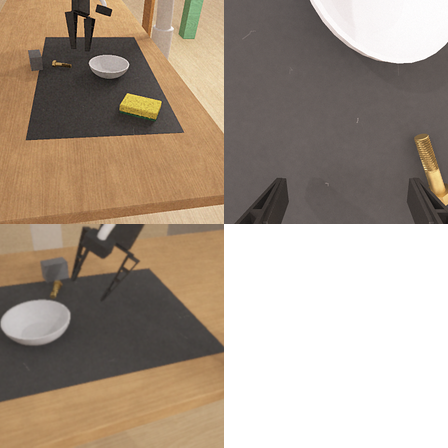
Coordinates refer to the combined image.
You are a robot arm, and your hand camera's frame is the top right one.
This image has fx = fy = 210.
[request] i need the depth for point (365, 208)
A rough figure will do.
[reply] Roughly 16 centimetres.
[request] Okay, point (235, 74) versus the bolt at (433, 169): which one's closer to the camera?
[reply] Point (235, 74), I think.
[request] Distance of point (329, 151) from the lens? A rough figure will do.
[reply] Estimated at 15 centimetres.
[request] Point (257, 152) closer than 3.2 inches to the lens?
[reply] No.
